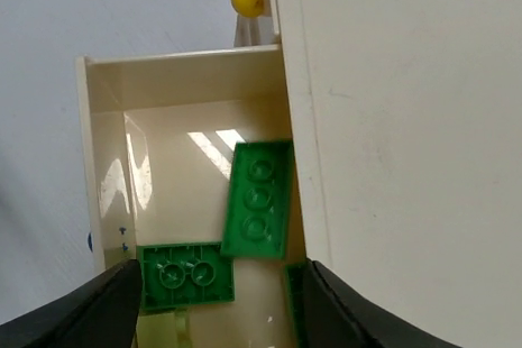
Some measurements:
the green lego @ (x=261, y=177) len	61 mm
the green lego @ (x=261, y=177) width	32 mm
the drawer @ (x=164, y=118) depth	245 mm
